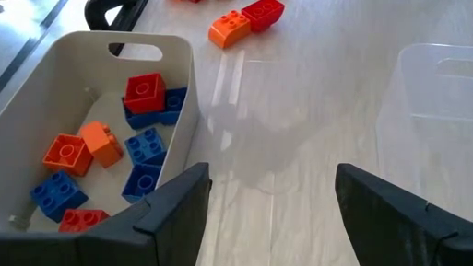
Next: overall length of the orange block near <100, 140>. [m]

0.043 meters.

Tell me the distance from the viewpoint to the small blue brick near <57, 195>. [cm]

25.4 centimeters.

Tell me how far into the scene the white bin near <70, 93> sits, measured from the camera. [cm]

30.2 centimeters.

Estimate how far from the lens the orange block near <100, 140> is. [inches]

10.7 inches.

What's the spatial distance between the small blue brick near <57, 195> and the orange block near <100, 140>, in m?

0.058 meters.

